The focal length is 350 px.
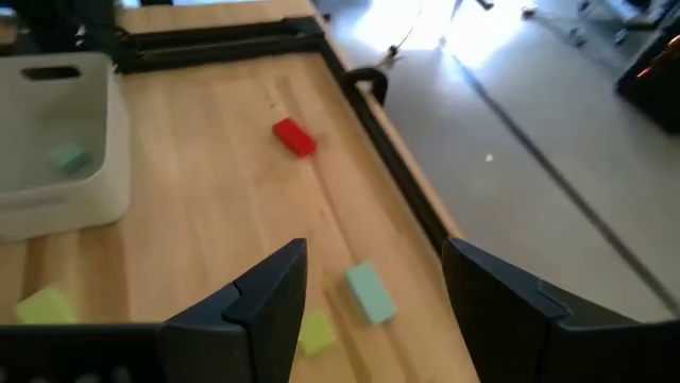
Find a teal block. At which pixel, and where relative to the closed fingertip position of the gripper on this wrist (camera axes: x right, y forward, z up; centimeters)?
(370, 293), offset (1.4, 25.0, -8.7)

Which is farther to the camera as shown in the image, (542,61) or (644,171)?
(542,61)

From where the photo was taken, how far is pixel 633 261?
1533 millimetres

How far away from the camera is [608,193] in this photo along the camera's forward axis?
1.753 metres

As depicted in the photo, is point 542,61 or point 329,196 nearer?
point 329,196

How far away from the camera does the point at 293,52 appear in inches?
23.75

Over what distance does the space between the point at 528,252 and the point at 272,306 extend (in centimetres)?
164.1

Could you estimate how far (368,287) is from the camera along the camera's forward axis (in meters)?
0.362

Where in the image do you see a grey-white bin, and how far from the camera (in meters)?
(64, 202), 0.325 meters

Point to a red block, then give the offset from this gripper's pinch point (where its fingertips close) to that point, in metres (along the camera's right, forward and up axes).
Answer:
[294, 135], offset (-0.082, 0.365, 0.095)

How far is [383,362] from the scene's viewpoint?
33.9 cm

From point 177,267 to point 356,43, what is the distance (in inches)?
85.38

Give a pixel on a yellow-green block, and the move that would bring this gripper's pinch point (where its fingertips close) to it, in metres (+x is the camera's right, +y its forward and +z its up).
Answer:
[317, 334], offset (-0.038, 0.206, -0.112)

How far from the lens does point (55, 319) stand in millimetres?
304

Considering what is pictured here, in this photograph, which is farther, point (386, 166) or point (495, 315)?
point (386, 166)

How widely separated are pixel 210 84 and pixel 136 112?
0.369 feet

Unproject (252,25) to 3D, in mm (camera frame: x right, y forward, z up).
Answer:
(-168, 608, 295)

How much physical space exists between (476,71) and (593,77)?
0.897m

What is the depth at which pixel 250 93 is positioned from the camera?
1.739ft

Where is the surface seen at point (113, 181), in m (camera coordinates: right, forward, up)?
(-0.235, 0.344, 0.010)

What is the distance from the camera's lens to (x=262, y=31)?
60.4 cm
